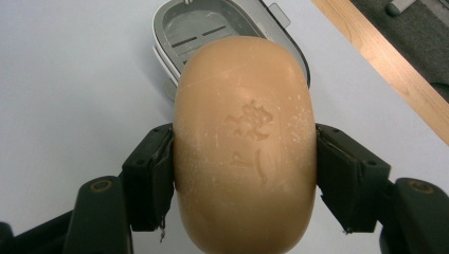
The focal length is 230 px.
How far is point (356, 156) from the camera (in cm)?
7.1
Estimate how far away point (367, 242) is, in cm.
20.3
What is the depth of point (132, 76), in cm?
20.7
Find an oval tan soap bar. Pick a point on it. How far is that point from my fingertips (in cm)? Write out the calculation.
Where the fingertips would meet: at (242, 140), depth ≈ 11.2 cm
Oval tan soap bar: at (245, 143), depth ≈ 7.1 cm
Forward = object depth − fingertip depth = 7.1 − 11.2 = -4.1 cm
Right of the fingertips ≈ -0.2 cm
Down from the fingertips ≈ -0.1 cm
Total distance = √(forward² + right² + down²) = √((-4.1)² + (-0.2)² + (-0.1)²) = 4.1 cm
